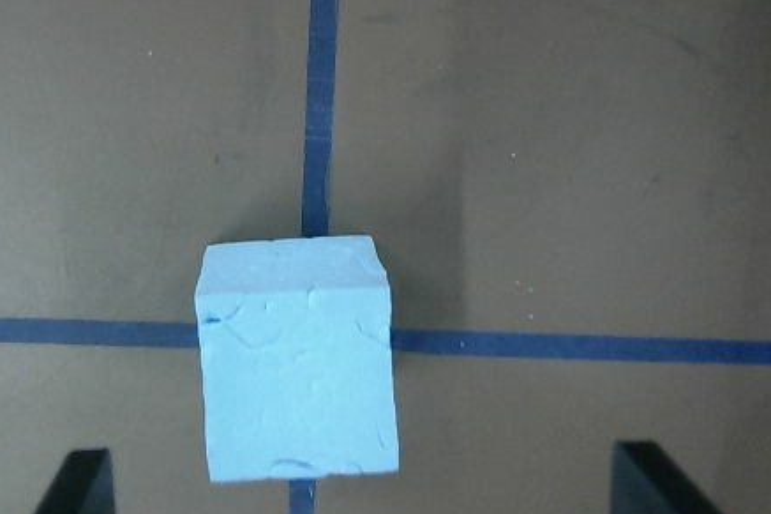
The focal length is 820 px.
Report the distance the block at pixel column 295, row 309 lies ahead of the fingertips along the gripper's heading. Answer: 87mm
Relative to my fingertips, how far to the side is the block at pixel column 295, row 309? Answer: left: 12mm
